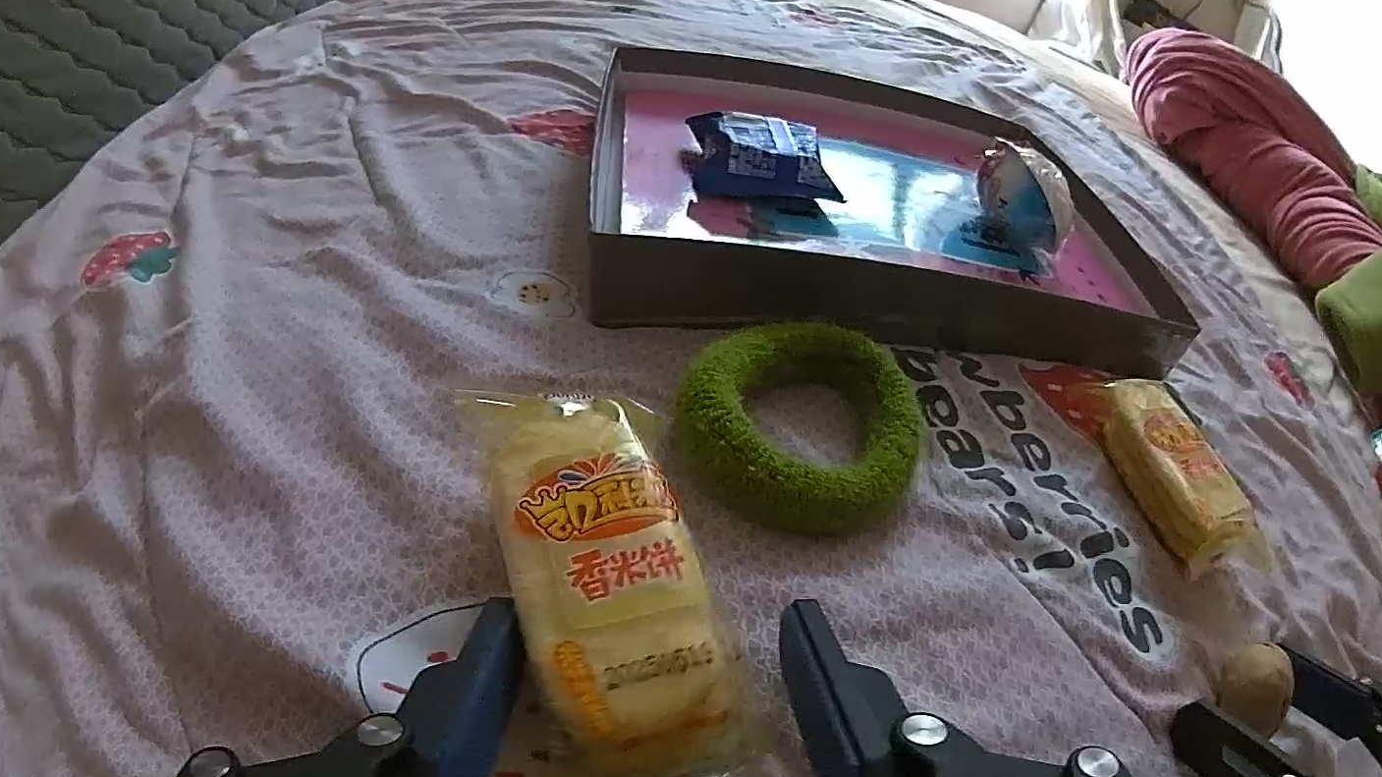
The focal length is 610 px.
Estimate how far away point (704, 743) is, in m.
0.104
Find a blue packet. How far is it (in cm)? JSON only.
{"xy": [752, 156], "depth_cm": 25.0}
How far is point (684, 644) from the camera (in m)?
0.105
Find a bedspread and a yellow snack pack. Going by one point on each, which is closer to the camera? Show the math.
Bedspread: pixel (179, 475), depth ≈ 13.9 cm
Yellow snack pack: pixel (632, 652), depth ≈ 10.3 cm
Compare the depths: 10.3 < 13.9
Closer to the camera: yellow snack pack
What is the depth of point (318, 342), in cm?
18.0
